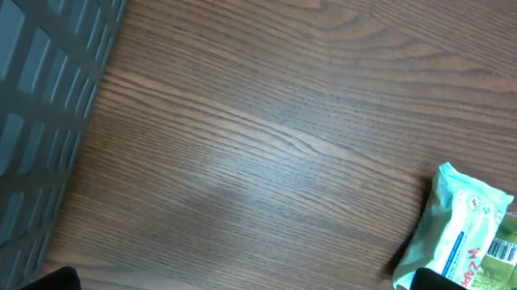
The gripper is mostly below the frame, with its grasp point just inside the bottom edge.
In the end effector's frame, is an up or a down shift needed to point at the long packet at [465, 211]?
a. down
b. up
a

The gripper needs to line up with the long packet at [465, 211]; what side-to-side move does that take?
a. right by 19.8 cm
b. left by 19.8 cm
a

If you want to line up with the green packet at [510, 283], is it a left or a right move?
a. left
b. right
b

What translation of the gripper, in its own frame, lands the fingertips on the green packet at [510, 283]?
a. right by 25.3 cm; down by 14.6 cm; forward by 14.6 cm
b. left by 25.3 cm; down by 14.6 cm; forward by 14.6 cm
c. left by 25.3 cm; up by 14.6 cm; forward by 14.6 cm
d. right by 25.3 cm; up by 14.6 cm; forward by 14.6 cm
a

